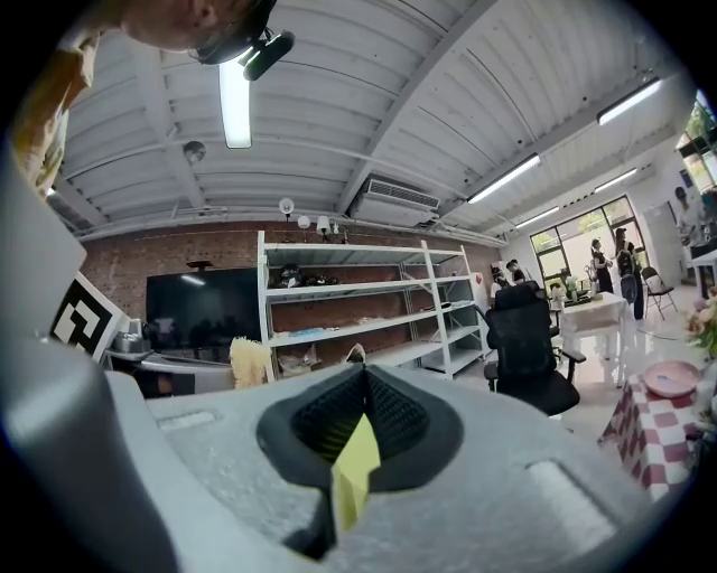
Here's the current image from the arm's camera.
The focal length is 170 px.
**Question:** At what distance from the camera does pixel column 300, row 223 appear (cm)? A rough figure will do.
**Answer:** approximately 166 centimeters

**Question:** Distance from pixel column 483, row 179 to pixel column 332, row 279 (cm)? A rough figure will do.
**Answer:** approximately 285 centimeters

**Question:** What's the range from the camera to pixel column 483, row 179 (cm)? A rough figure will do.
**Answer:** approximately 218 centimeters

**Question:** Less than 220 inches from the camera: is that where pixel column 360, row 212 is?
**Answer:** yes

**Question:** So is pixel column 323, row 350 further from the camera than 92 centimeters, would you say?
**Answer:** yes

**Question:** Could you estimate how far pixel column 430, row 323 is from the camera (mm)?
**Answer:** approximately 2850 millimeters

